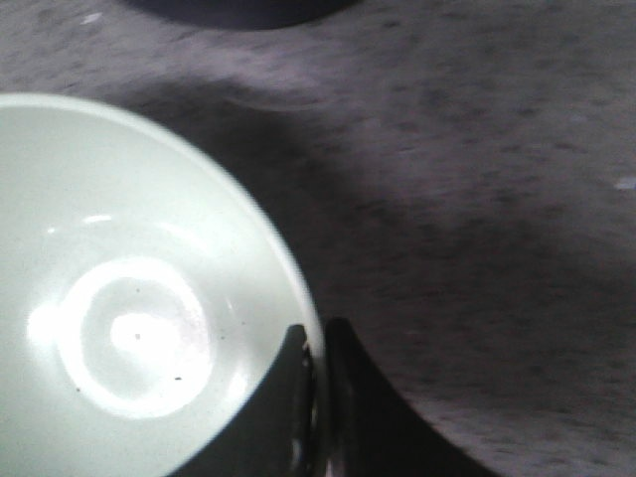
**Give the depth of the spot at pixel 166,358 relative to the camera.
A: 15.6 cm
B: 9.4 cm**
A: 15.6 cm

**Give the depth of the spot at pixel 282,196 relative to the camera.
A: 16.2 cm
B: 8.3 cm**
A: 16.2 cm

**Give the depth of the spot at pixel 353,19 relative to the camera.
A: 15.8 cm
B: 8.0 cm**
A: 15.8 cm

**Give the depth of the spot at pixel 153,261 relative to the camera.
A: 4.5 cm
B: 15.2 cm
C: 2.5 cm
D: 8.3 cm**
B: 15.2 cm

**Give the depth of the spot at pixel 379,350 relative to the camera.
A: 7.0 cm
B: 4.7 cm
C: 10.6 cm
D: 16.1 cm**
D: 16.1 cm

**Give the depth of the spot at pixel 410,22 relative to the camera.
A: 15.7 cm
B: 24.0 cm
C: 10.2 cm**
A: 15.7 cm

**Depth of the spot at pixel 47,42 from the viewer?
A: 16.8 cm
B: 33.9 cm**
A: 16.8 cm

